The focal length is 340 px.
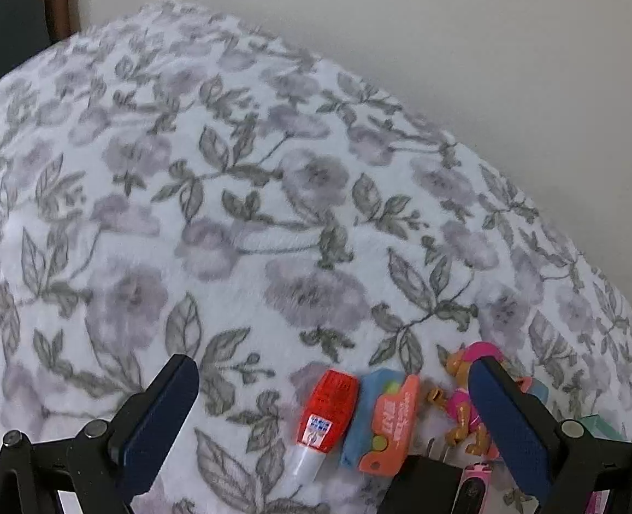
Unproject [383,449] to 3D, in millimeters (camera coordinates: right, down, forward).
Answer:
(40, 117, 177)

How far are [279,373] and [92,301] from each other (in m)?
0.14

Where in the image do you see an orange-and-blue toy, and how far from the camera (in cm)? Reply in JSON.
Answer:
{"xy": [385, 427], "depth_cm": 18.2}

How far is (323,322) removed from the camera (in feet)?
0.75

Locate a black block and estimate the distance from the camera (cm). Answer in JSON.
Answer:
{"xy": [418, 496], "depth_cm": 15.8}

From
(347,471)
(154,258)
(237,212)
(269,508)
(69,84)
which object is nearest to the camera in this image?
(269,508)

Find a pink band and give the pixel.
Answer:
(467,507)

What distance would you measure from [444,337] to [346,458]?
4.77 inches

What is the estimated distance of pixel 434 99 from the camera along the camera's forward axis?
0.37 metres

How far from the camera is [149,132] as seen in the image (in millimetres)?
281

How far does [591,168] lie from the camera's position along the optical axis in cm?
29.4

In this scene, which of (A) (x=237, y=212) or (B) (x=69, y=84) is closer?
(A) (x=237, y=212)

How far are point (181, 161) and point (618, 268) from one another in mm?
552

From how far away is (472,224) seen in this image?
307mm

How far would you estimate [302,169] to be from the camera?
29.3 centimetres

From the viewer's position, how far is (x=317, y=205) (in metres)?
0.28

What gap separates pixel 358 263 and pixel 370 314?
0.04 metres

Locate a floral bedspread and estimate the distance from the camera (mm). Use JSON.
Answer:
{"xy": [224, 228], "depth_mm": 248}

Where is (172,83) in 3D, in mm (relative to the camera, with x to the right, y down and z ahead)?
(-166, -197, 323)

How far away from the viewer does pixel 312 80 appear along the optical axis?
14.62 inches

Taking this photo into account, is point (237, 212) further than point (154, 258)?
Yes
